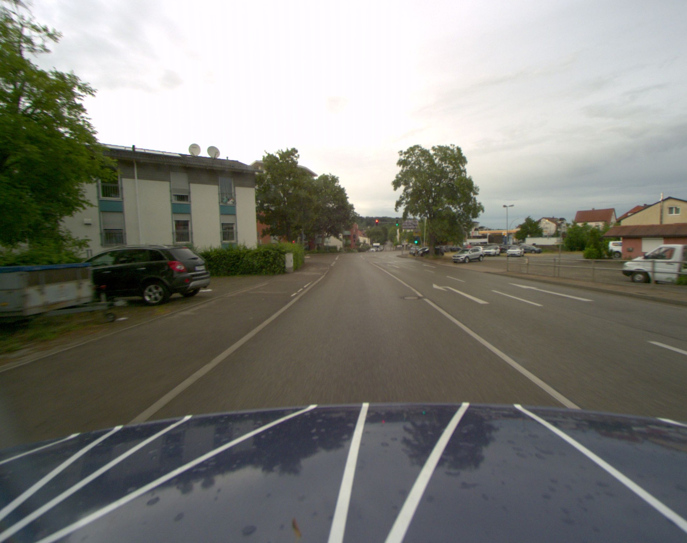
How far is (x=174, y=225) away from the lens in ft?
69.8

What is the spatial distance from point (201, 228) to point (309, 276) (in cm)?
1057

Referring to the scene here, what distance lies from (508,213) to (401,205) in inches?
769

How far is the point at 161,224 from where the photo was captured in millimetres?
20714

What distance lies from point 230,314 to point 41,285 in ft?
11.5

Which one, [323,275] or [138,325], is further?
[323,275]

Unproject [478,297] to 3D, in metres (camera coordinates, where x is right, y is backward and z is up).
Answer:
(4.57, -9.70, -0.88)

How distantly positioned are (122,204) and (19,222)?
9.19m

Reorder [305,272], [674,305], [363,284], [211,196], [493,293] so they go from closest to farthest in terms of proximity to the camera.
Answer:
[674,305] < [493,293] < [363,284] < [305,272] < [211,196]

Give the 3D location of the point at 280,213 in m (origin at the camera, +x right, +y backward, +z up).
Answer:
(-6.61, -32.13, 6.22)

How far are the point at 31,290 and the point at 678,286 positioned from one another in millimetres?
21263

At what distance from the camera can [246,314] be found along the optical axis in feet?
26.1

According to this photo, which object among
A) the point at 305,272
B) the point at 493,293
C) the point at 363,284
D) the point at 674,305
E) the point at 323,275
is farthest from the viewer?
the point at 305,272

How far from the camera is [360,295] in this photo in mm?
10714

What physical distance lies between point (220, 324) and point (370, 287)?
24.5 ft

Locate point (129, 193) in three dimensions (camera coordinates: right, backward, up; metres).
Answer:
(-13.50, -19.65, 4.99)

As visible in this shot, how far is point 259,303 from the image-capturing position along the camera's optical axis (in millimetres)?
9319

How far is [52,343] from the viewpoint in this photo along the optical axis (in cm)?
575

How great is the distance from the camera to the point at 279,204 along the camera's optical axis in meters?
28.4

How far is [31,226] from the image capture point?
11145 mm

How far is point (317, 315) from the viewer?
25.6 feet

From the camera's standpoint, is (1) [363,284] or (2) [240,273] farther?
(2) [240,273]
